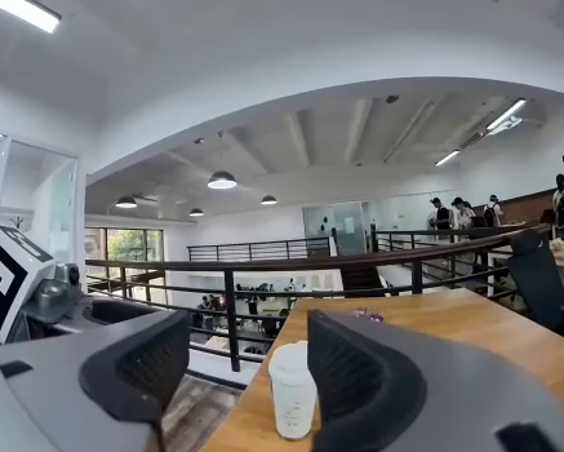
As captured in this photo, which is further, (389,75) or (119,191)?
(119,191)

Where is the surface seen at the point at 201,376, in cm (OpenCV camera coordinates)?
(-57.6, 120.2, 124.2)

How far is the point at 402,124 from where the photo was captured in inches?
144.36

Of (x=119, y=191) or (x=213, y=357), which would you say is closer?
(x=213, y=357)

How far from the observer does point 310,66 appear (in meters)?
1.221

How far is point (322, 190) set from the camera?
5.626 metres

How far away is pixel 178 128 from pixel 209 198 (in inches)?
175.39

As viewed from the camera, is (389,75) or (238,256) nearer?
(389,75)

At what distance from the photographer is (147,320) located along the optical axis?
0.214 feet

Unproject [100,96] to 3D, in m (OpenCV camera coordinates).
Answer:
(-2.398, -1.796, 1.621)

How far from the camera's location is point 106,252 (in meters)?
3.826

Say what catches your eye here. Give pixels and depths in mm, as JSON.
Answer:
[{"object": "bottle", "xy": [293, 390], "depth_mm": 257}]

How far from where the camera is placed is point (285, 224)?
5.839 meters

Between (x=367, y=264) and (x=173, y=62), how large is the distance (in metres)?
2.600

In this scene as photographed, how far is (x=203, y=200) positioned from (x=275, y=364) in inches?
236.02

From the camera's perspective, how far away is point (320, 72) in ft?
3.953

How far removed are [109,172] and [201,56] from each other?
5.871 ft

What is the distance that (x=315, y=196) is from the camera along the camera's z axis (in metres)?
5.649
